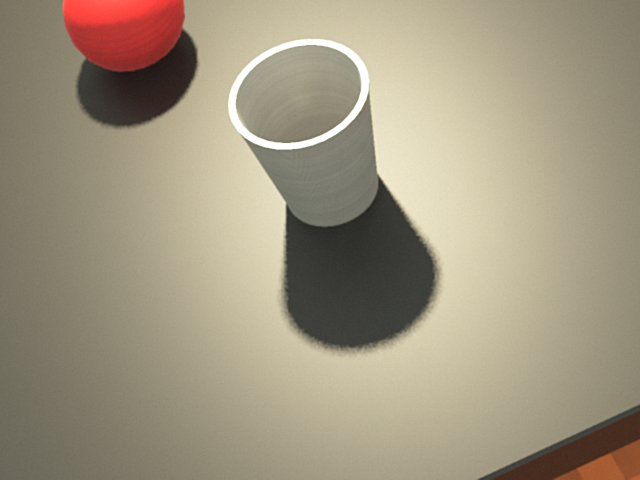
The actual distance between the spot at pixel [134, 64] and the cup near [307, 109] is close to 0.127m.
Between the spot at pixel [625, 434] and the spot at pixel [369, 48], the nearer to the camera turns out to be the spot at pixel [625, 434].
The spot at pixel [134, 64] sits 1.053m from the camera.
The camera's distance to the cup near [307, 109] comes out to 0.981m.
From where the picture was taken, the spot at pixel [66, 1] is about 1.050m away.
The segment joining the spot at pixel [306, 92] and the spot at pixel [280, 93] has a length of 0.014m.
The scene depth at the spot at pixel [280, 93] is 0.968m.
